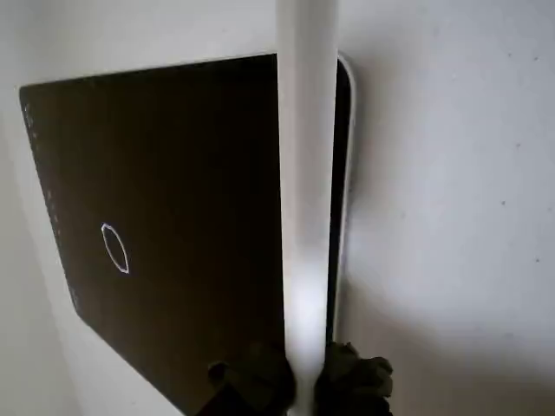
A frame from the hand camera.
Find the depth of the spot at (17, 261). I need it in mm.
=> 364mm or so.
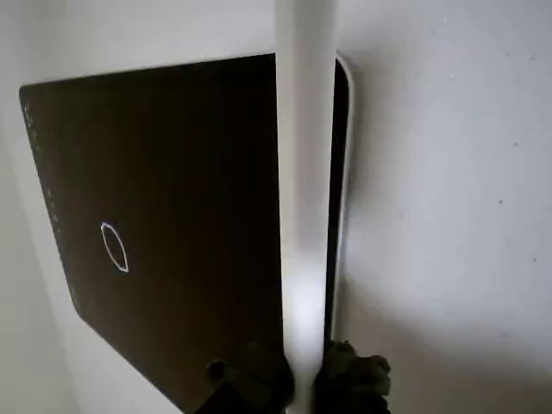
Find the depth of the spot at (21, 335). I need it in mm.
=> 389mm or so.
